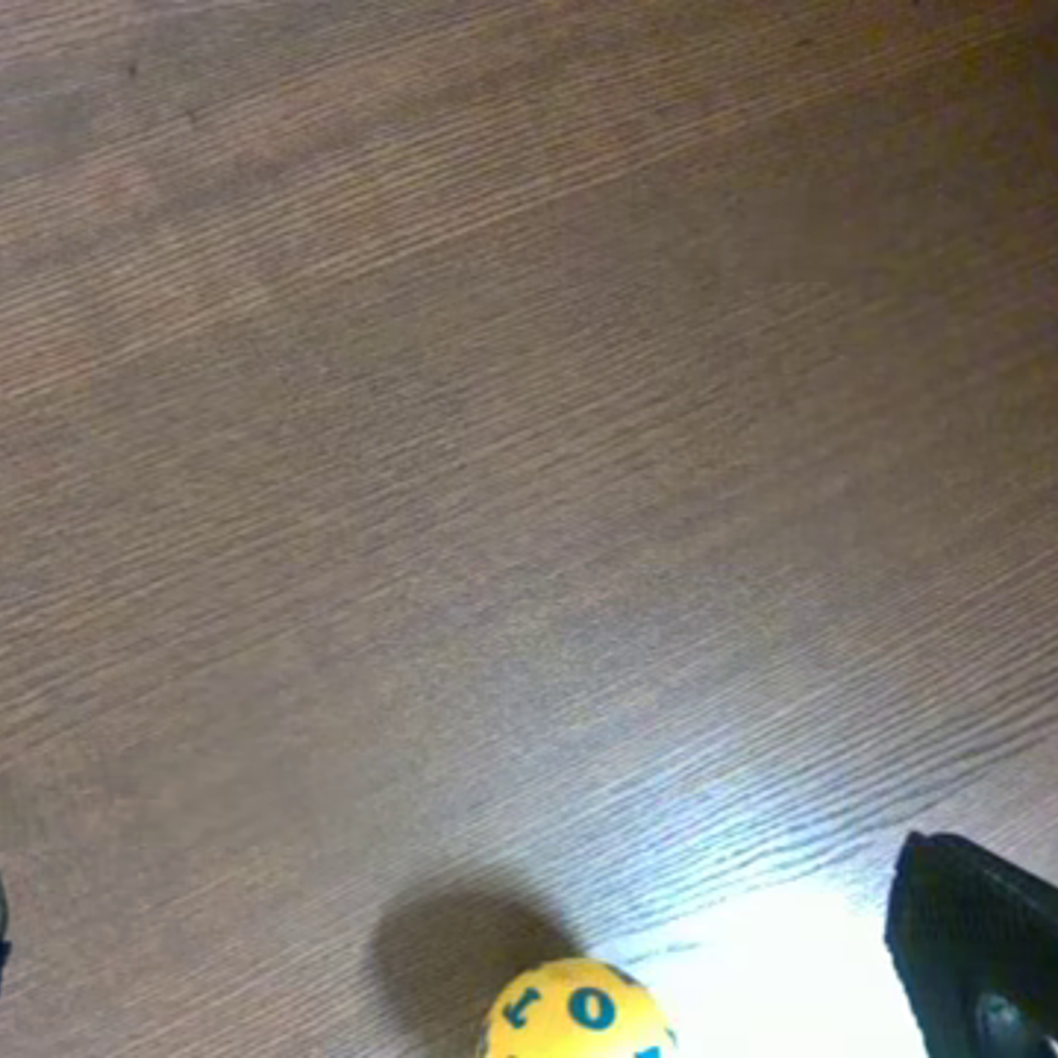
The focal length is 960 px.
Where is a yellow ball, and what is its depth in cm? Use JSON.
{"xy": [574, 1012], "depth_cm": 29.9}
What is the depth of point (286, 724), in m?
0.322
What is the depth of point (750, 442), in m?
0.365
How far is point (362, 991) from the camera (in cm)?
32.1
